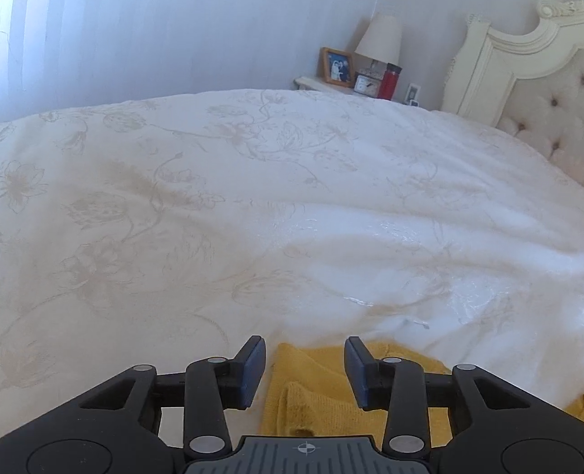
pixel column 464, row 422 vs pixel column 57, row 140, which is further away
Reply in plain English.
Pixel column 57, row 140 sits farther back.
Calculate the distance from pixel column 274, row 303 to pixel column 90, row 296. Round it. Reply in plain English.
Best guess: 13 cm.
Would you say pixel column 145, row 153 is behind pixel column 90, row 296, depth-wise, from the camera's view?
yes
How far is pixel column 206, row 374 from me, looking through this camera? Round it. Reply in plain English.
The camera is 9 cm from pixel column 206, row 374.
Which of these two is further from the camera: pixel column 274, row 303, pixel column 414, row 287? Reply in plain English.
Pixel column 414, row 287 is more distant.
